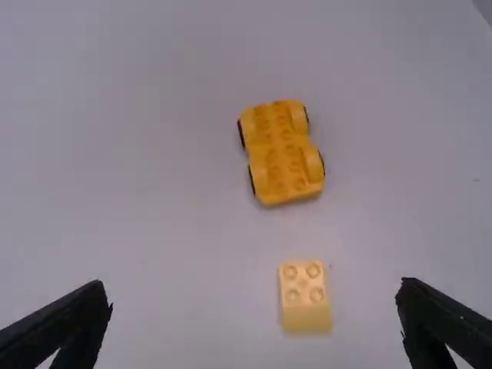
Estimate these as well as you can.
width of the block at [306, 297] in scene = 3.3 cm
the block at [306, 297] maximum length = 5.0 cm
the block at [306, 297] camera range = 20.8 cm
